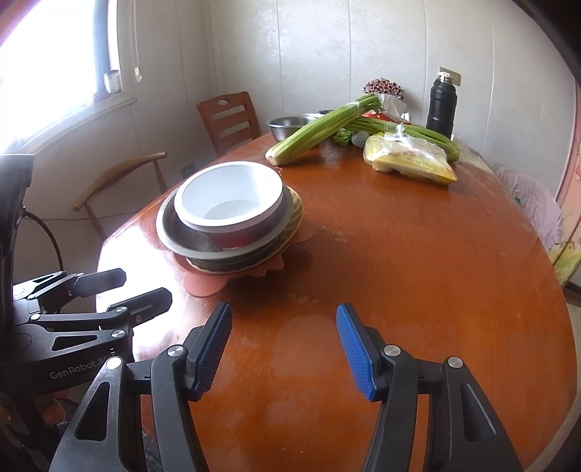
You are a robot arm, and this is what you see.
<question>What's the depth to the spot at <319, 241>?</question>
<answer>0.280m.</answer>
<question>How far does the spot at <246, 93> sit from the spot at <421, 354>?</question>
<answer>1.466m.</answer>
<question>What's the depth to the spot at <421, 354>?</question>
<answer>0.162m.</answer>
<question>Need depth of the spot at <466, 313> from the camera.</question>
<answer>0.183m.</answer>
